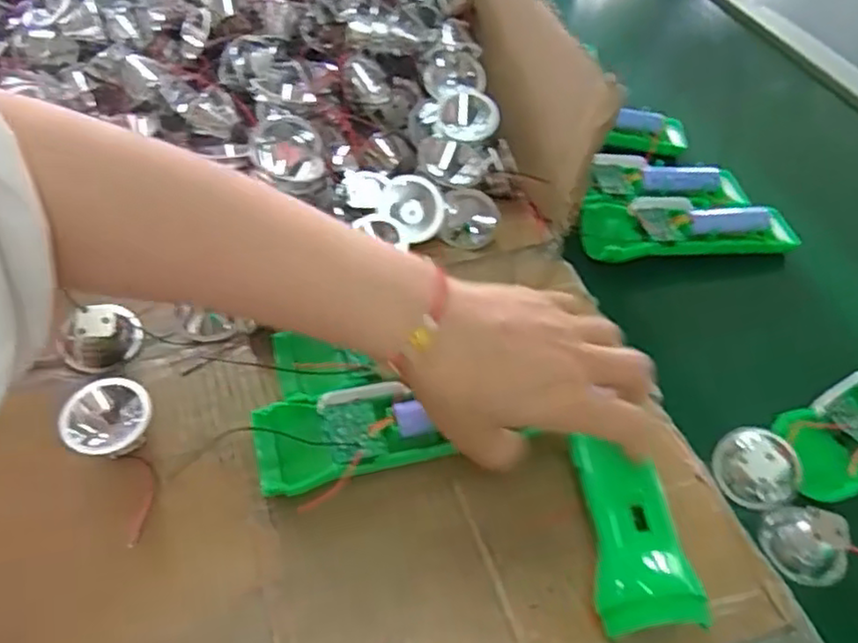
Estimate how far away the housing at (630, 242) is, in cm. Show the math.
Edges: (579, 231), (800, 241)
Actual size: about 16.7 cm
Size in pixels = sqrt((800 - 579)^2 + (241 - 231)^2) = 221 px
Focal length: about 680 px
Depth = focal length * actual size / size in pixels = 680 * 16.7 / 221 = 51.4 cm
